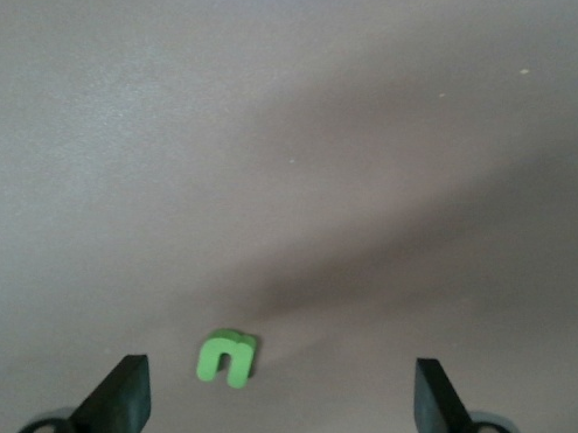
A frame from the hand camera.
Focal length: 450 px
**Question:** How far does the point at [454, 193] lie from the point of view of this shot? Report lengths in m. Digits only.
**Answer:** 0.187

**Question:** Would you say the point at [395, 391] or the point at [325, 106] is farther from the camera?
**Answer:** point at [395, 391]

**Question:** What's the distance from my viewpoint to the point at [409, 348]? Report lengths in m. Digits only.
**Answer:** 0.207

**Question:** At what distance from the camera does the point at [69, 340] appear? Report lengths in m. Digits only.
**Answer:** 0.220

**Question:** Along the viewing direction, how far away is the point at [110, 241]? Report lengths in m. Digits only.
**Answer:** 0.205

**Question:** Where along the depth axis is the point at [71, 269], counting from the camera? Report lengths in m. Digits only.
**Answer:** 0.210

